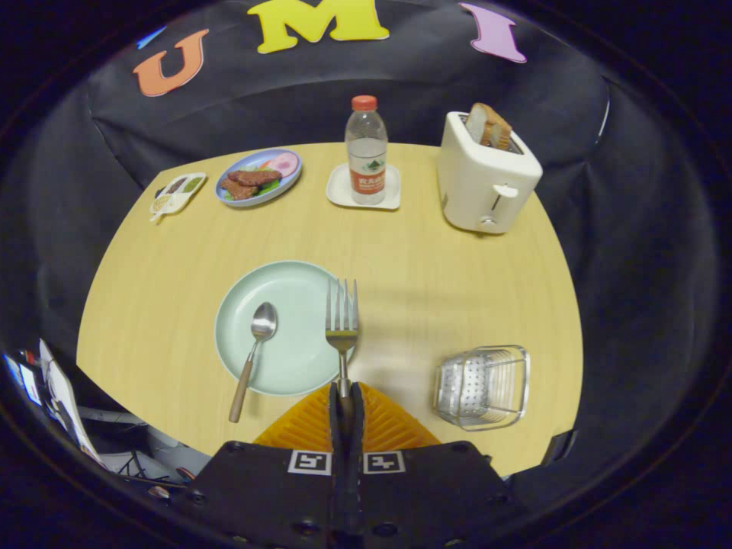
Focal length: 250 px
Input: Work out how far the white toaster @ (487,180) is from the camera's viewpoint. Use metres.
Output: 0.278
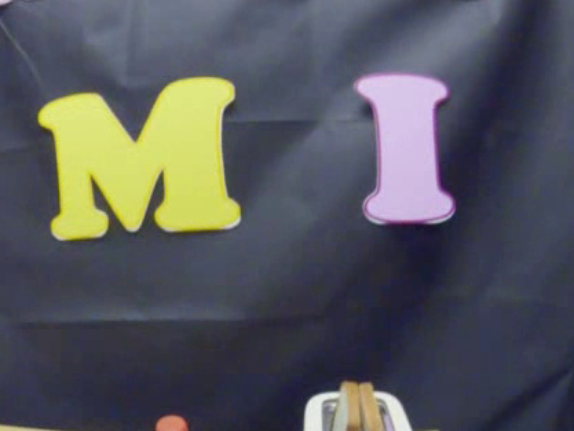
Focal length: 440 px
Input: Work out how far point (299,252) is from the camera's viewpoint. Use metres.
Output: 0.733
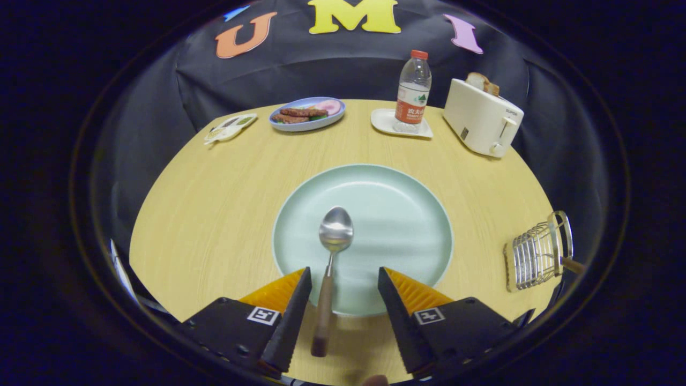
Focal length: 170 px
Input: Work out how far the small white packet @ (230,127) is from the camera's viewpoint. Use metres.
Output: 0.385
